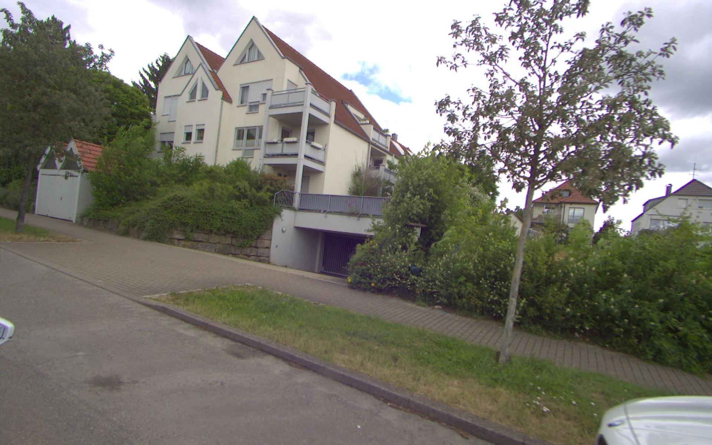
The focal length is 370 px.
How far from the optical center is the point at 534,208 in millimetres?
4458

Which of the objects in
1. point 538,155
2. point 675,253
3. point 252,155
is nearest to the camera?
point 538,155

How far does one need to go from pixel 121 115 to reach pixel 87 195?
7.05 metres

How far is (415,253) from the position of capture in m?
9.99

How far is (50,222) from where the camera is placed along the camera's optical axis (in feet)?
53.7

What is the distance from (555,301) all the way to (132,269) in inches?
352

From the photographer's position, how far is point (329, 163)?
21.5m

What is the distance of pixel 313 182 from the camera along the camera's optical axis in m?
21.7

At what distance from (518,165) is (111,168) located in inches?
703

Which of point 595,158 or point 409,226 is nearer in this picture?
point 595,158

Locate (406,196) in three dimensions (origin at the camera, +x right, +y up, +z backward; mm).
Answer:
(1442, 1020, -10685)

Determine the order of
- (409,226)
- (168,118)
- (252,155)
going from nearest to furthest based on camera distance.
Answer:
(409,226)
(252,155)
(168,118)

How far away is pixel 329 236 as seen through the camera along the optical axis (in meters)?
21.3

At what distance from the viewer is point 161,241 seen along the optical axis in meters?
14.2

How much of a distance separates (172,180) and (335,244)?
9698 millimetres

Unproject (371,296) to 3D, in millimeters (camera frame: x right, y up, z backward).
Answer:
(296, -1366, -8075)

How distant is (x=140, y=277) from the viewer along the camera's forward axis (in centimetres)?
766

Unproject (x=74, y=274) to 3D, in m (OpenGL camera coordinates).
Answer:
(-5.65, -0.81, -7.31)

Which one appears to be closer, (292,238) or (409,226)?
(409,226)

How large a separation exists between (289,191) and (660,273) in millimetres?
16638

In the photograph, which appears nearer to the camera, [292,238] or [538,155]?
[538,155]

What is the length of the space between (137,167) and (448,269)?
1578 centimetres

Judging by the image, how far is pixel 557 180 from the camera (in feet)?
14.2
